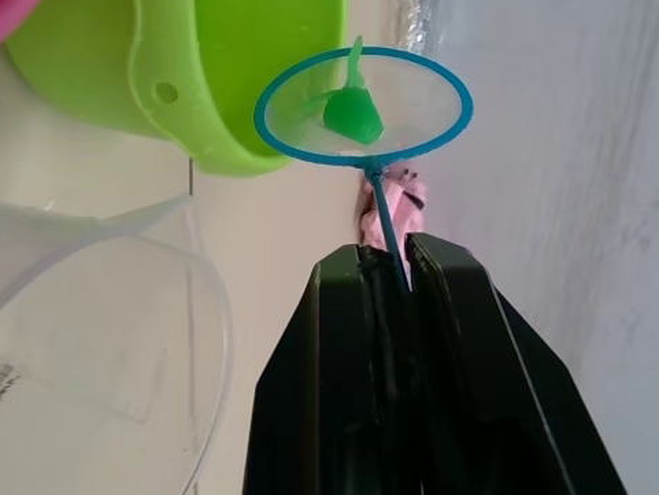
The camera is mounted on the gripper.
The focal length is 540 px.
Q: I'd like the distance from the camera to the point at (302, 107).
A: Maybe 19.8 centimeters.
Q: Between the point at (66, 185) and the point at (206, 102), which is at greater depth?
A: Farther: the point at (66, 185)
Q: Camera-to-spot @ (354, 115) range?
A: Around 18.7 centimeters.
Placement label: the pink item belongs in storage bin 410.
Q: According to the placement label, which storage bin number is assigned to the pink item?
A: The label assigns it to storage bin 410.
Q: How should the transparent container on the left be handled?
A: Gently, without squeezing its sides
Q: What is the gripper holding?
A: The handle of a blue-rimmed hoop
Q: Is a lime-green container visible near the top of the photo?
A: Yes, a lime-green container is visible near the top.
